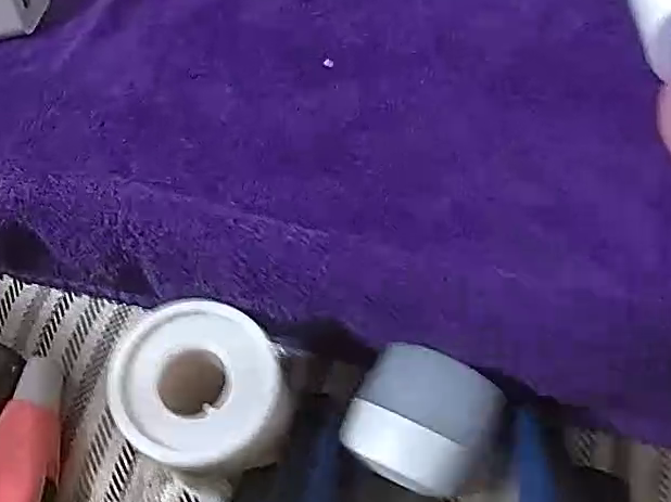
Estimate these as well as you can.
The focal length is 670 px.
Prompt: Would a gripper entering from the left border of the photo reach the white tape roll sooner than one entering from the right border?
Response: yes

Prompt: Which side, right or left, should the arm veer to deliberately nudge the white tape roll?
Response: left

